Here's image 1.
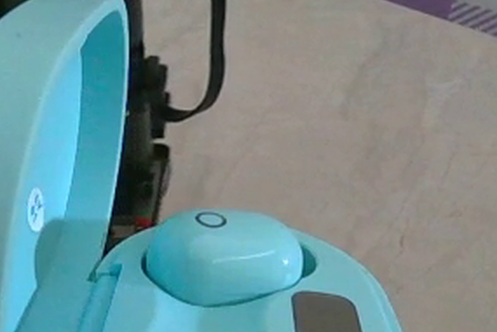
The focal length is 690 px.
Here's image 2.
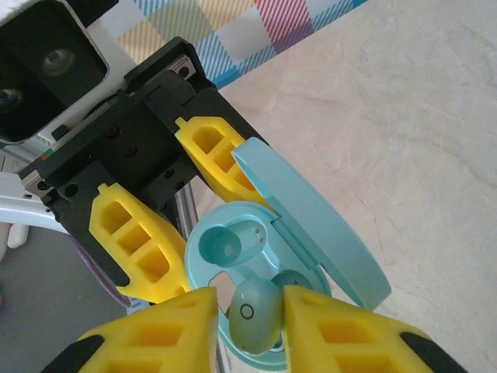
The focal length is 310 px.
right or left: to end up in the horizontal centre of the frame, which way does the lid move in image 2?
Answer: Left
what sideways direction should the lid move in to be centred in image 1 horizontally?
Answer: Right
